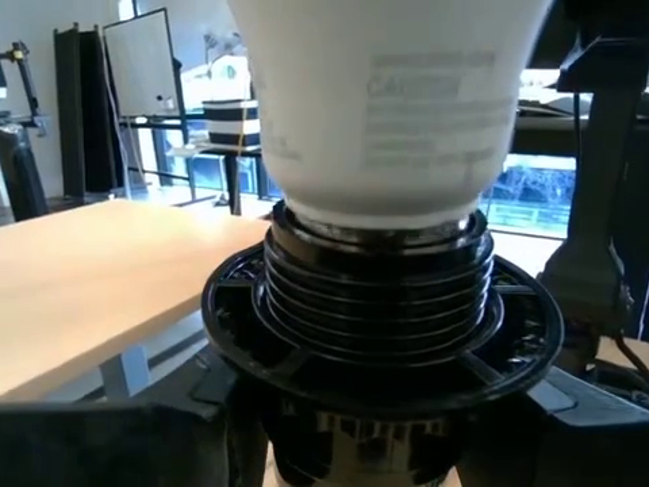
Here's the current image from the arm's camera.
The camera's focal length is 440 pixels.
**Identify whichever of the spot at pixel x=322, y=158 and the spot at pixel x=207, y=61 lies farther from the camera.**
The spot at pixel x=207, y=61

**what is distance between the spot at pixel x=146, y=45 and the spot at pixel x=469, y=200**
About 452.5cm

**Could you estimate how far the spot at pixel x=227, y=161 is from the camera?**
About 278.3cm

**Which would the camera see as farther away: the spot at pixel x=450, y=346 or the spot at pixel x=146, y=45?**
The spot at pixel x=146, y=45

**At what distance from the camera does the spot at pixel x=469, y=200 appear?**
About 6.7cm

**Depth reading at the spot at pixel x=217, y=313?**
About 7.7cm

